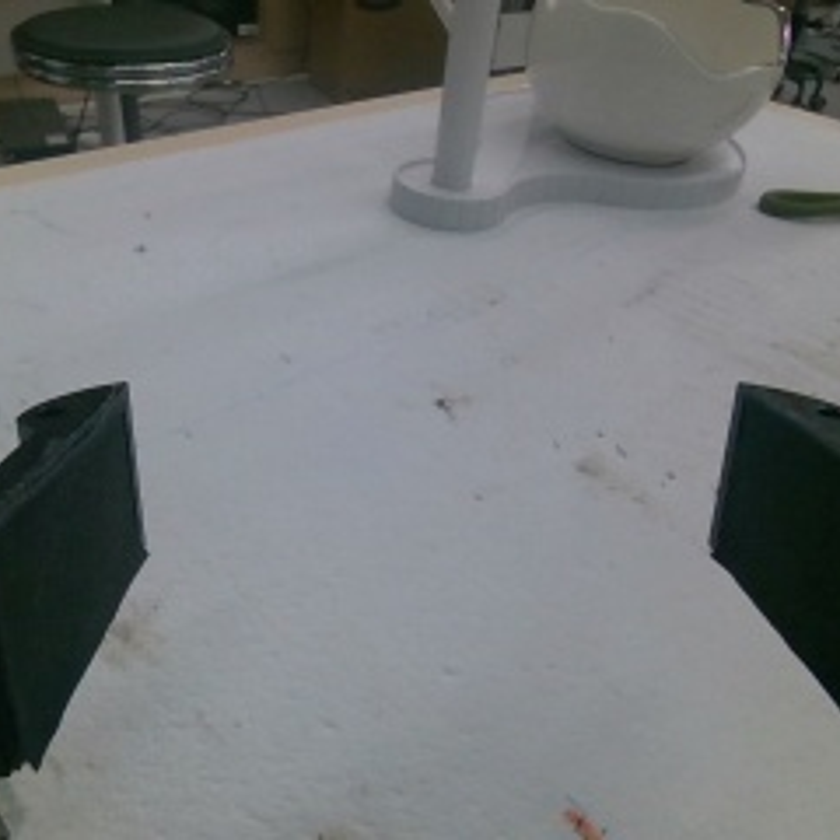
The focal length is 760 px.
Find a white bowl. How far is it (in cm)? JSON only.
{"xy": [656, 71], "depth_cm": 36.7}
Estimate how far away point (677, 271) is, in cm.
35.1
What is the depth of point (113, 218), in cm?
34.9
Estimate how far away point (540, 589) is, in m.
0.197
